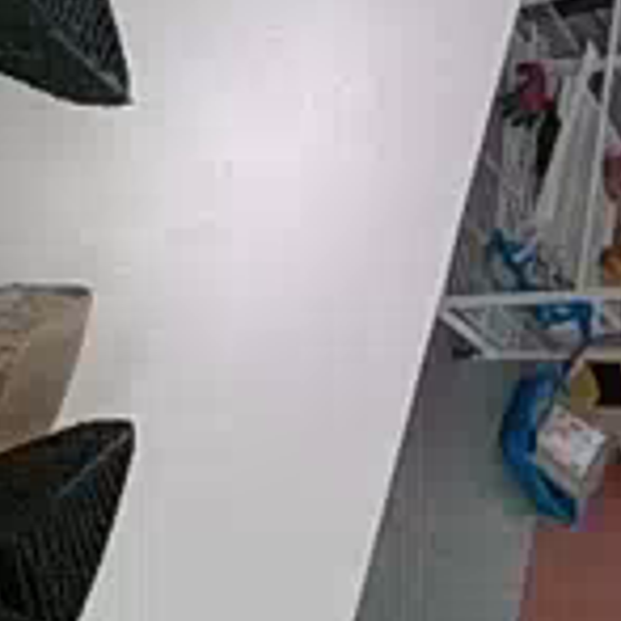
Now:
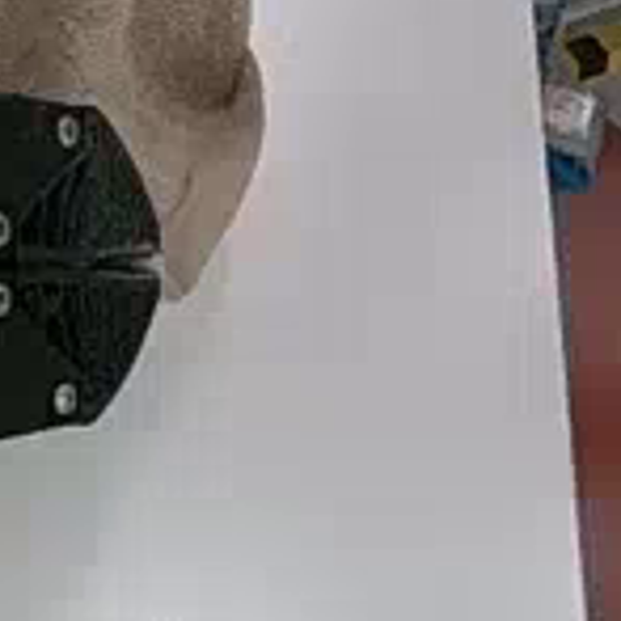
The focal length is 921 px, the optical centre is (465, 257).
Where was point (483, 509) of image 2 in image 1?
out of view
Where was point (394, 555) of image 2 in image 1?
out of view
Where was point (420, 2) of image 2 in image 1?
out of view
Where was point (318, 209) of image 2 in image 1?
out of view
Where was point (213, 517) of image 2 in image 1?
out of view
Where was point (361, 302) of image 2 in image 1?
out of view
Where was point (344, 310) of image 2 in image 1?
out of view
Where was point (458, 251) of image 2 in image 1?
out of view
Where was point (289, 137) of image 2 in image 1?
out of view
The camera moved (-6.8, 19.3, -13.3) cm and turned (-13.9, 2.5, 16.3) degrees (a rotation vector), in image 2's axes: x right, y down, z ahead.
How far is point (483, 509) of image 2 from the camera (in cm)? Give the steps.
In image 1: out of view, so can't triangulate
Estimated depth ≈ 38.5 cm
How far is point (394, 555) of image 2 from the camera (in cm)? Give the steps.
In image 1: out of view, so can't triangulate
Estimated depth ≈ 33.4 cm
